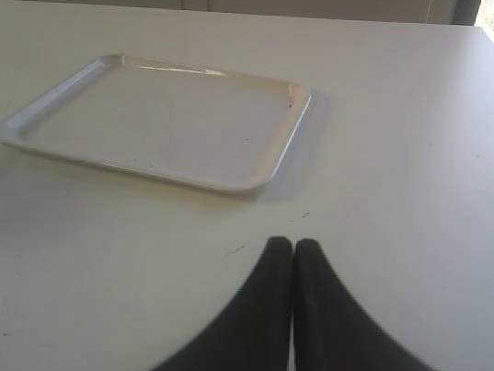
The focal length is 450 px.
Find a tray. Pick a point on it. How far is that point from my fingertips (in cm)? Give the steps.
Where the fingertips would meet: at (291, 267), depth ≈ 12.0 cm
Tray: at (203, 127), depth ≈ 43.7 cm
Forward = object depth - fingertip depth = 43.7 - 12.0 = 31.7 cm
Right of the fingertips ≈ -8.6 cm
Down from the fingertips ≈ -5.1 cm
Straight-line distance = sqrt(forward^2 + right^2 + down^2) = sqrt(31.7^2 + (-8.6)^2 + (-5.1)^2) = 33.2 cm
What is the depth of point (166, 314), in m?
0.274
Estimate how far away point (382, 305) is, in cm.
28.4
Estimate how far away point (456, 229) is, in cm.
33.9
